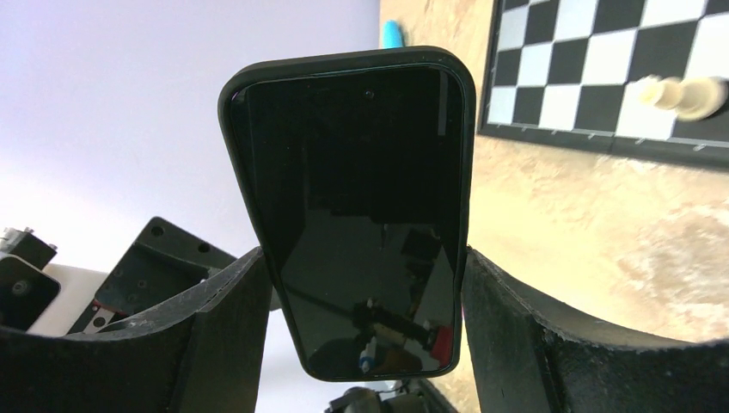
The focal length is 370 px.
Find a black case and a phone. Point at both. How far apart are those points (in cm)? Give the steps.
Black case: pixel (421, 56), depth: about 10.4 cm
Phone: pixel (347, 125), depth: about 11.4 cm
Difference in the image plane: about 2.7 cm
Depth difference = 11.4 - 10.4 = 1.0 cm
Straight-line distance = sqrt(difference in the image plane^2 + depth difference^2) = sqrt(2.7^2 + 1.0^2) = 2.9 cm
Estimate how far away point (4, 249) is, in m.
0.197
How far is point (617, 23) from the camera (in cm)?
26.3
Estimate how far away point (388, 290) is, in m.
0.150
